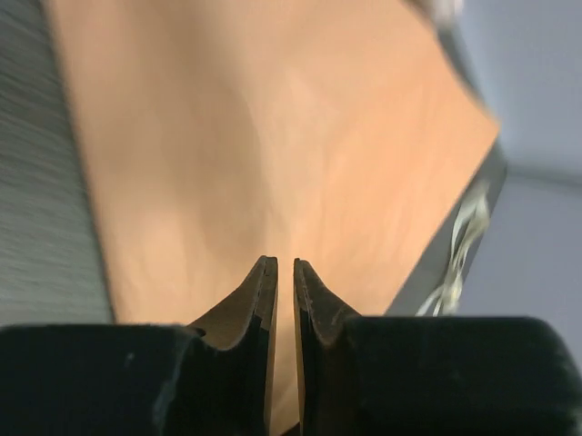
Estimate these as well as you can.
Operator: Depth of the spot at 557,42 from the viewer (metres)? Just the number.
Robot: 0.391
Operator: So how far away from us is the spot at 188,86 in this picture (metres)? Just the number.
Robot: 0.203
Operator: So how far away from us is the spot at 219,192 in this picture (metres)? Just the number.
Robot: 0.237
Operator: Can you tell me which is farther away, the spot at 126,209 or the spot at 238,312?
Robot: spot at 126,209
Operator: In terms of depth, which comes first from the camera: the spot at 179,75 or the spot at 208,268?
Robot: spot at 179,75
